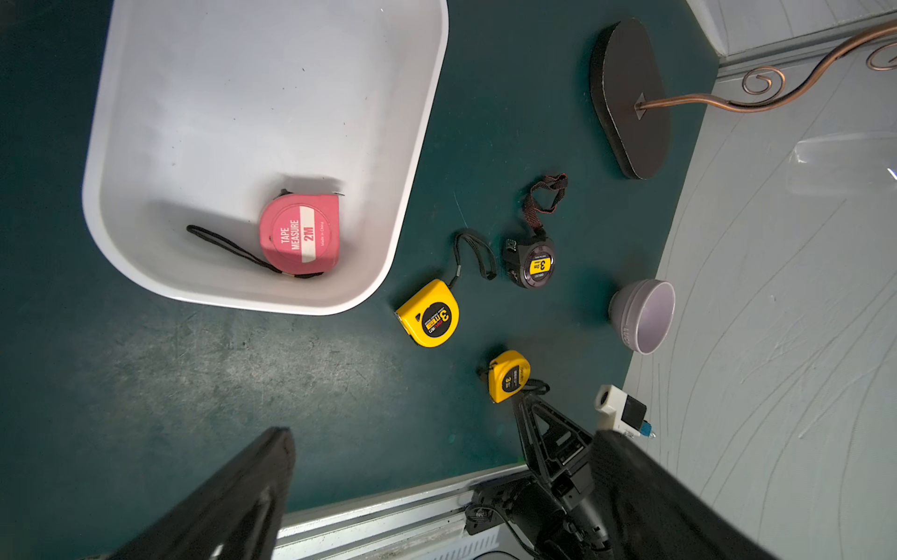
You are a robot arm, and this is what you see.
<question>Is the black tape measure @ (528, 255) positioned to the left or right of the gripper in this frame? Answer in a sentence.</question>
<answer>For the black tape measure @ (528, 255), it's right.</answer>
<question>How much more must the gripper move forward for its fingers to be level with the black tape measure @ (528, 255)? Measure in cm. Tell me briefly.</question>
<answer>26.6 cm or so.</answer>
